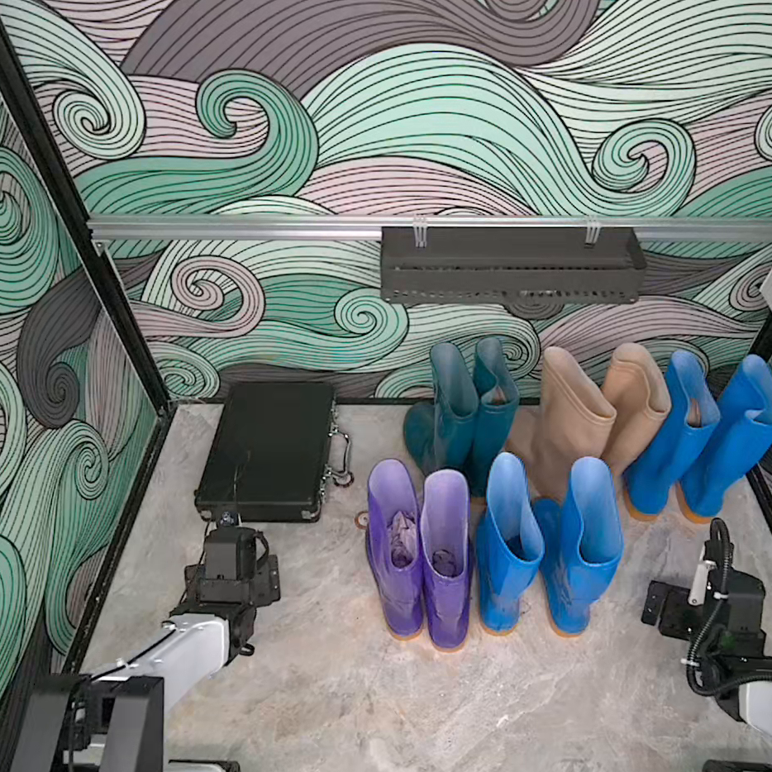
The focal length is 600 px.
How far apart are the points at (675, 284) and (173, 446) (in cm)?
98.6
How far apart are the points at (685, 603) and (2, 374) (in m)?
0.98
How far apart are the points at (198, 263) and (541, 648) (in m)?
0.85
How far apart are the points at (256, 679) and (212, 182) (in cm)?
76.6
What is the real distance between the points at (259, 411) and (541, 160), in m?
0.66
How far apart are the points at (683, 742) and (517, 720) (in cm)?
22.7
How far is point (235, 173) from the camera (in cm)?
93.1
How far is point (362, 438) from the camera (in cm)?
118.0
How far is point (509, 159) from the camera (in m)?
0.91
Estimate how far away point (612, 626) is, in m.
0.93
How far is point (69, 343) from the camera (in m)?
0.96
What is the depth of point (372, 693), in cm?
86.0
